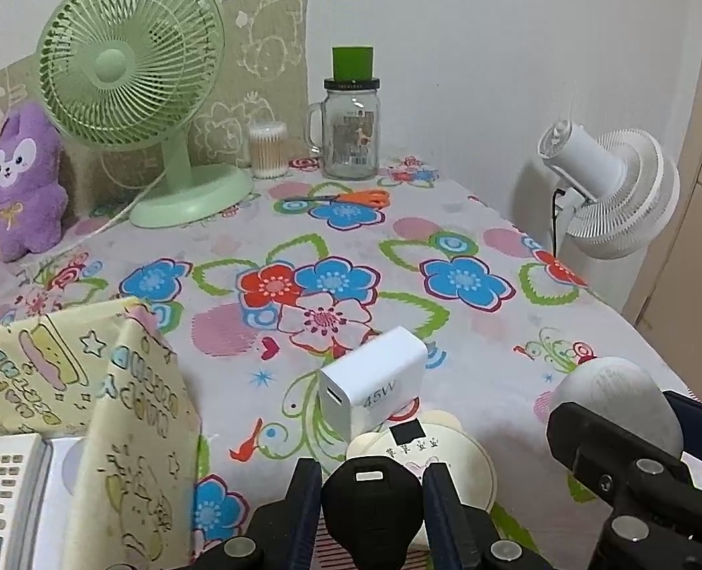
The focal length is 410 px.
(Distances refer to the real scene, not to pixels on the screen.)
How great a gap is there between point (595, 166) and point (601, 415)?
66.7 centimetres

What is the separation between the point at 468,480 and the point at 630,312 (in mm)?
1309

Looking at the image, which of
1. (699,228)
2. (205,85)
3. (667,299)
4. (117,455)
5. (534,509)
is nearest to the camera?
(117,455)

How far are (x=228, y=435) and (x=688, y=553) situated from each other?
0.738 feet

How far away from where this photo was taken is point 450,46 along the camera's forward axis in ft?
1.986

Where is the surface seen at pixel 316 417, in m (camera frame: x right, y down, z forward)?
(-0.020, 0.077, 0.229)

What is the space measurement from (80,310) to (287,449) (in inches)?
5.24

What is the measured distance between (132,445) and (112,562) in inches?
1.83

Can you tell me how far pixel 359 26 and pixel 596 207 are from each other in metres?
0.517

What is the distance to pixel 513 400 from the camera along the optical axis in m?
0.235

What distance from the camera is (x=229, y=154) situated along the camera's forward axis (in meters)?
0.602

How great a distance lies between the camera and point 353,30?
0.552m

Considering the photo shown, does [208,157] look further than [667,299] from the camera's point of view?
No

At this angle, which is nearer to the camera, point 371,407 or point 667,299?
point 371,407

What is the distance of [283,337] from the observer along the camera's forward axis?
285 mm

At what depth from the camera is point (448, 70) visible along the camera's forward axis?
0.632 metres

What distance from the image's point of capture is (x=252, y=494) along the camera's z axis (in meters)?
0.186

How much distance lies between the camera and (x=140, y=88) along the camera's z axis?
0.328 m

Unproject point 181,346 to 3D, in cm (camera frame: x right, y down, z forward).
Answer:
(-12.6, 4.1, 28.0)

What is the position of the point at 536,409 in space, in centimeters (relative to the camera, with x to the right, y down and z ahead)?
(11.7, 7.5, 22.8)

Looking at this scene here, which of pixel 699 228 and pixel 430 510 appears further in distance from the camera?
pixel 699 228

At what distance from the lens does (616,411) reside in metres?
0.106

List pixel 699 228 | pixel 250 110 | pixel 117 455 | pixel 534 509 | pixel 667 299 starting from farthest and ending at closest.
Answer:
pixel 667 299, pixel 699 228, pixel 250 110, pixel 534 509, pixel 117 455
